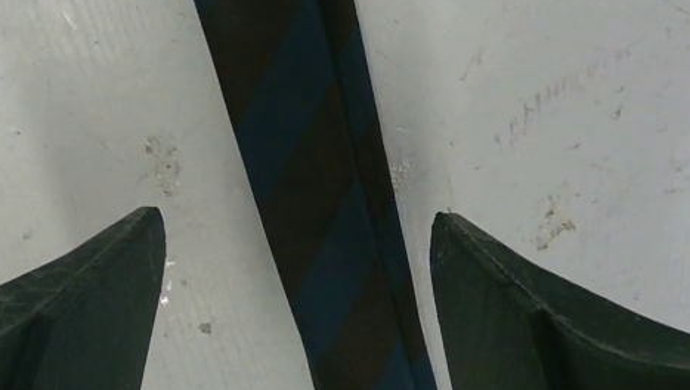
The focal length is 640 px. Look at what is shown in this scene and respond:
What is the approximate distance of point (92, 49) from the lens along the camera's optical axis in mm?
185

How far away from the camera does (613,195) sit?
0.745ft

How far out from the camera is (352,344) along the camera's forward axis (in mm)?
236

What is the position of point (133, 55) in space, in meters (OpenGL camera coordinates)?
(-0.064, 0.042, -0.187)

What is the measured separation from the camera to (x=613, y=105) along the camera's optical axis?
0.694ft

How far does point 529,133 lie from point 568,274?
2.32 inches

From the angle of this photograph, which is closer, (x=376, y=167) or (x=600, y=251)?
(x=376, y=167)

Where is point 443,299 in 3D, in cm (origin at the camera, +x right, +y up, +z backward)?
(2.1, -2.2, -14.0)

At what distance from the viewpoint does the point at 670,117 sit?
0.216 m

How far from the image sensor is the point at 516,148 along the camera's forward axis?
215 mm

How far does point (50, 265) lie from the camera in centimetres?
10.5

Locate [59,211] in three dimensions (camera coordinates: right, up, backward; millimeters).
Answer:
(-94, -6, -207)

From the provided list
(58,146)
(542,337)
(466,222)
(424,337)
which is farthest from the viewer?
(424,337)

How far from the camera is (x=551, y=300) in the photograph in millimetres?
95

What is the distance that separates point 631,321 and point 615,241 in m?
0.159

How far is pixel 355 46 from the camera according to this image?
0.629 feet

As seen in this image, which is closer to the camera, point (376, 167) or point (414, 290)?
point (376, 167)

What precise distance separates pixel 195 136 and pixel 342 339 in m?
0.090

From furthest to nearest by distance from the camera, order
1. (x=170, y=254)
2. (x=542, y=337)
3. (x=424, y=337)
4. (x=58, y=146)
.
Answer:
(x=424, y=337), (x=170, y=254), (x=58, y=146), (x=542, y=337)

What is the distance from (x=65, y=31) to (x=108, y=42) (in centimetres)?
1.3

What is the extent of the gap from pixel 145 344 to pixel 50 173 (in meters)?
0.092

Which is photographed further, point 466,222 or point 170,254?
point 170,254

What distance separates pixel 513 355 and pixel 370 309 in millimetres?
137
